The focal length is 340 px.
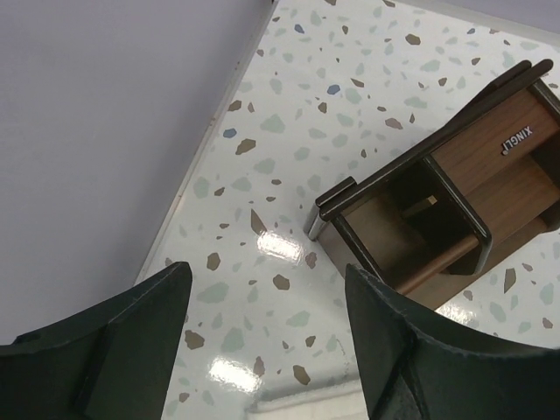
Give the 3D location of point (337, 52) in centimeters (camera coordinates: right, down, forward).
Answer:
(6.3, -19.5, 41.1)

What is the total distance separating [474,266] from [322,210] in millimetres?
131

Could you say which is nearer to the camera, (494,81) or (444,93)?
(494,81)

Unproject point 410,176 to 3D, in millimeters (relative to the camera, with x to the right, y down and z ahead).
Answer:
(95, -28, 259)

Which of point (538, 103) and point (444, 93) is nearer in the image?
point (538, 103)

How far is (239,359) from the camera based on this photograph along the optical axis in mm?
342

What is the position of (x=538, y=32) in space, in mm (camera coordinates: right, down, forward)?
(306, -217, 408)

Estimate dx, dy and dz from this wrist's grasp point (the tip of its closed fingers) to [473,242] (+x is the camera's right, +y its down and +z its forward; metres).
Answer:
(0.135, -0.004, 0.080)

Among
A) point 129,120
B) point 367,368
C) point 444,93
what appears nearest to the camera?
point 367,368

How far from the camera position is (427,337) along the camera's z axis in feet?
0.234

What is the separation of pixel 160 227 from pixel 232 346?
15.1 centimetres

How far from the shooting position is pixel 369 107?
393 millimetres

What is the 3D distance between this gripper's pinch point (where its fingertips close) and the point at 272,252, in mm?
216

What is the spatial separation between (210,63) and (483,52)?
0.323 m

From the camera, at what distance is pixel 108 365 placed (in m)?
0.076

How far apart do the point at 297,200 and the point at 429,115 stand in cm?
18.1

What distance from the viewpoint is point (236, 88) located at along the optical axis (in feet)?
1.338

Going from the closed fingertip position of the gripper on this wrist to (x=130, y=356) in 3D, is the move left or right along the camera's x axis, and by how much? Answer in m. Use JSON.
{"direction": "left", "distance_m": 0.032}

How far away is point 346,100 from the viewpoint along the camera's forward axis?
39.7 cm

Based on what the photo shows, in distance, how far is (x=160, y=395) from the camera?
0.361ft

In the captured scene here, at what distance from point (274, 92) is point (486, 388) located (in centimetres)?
39.3

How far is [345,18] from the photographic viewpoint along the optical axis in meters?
0.420

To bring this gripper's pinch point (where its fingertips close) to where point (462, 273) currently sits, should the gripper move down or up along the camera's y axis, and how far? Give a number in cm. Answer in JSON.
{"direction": "down", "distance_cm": 2.6}

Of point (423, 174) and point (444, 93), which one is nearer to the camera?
point (423, 174)

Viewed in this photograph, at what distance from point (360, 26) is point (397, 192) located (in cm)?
24.3

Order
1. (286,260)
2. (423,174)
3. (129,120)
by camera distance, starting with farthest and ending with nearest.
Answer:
(286,260) → (129,120) → (423,174)

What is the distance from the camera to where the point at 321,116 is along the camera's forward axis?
39.4 cm
